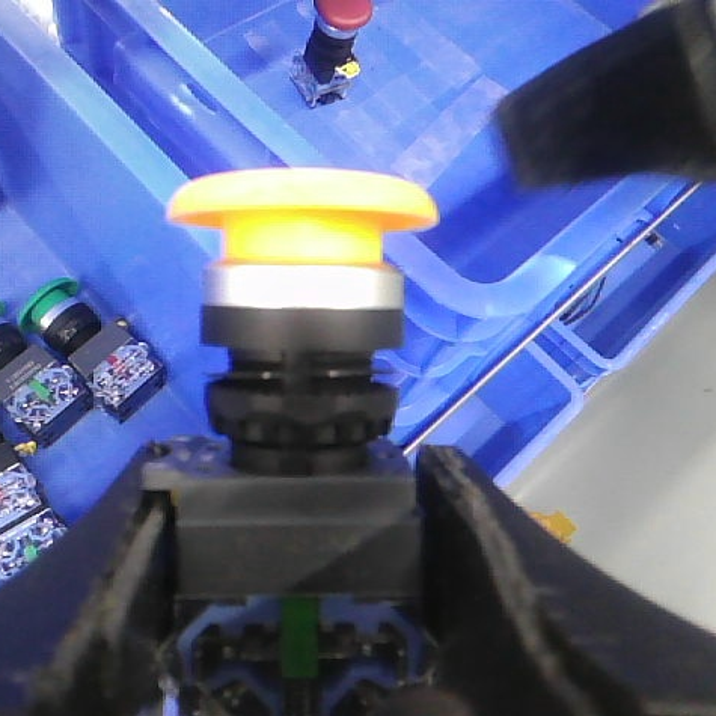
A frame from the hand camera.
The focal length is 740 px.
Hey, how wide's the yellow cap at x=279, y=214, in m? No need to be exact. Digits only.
0.01
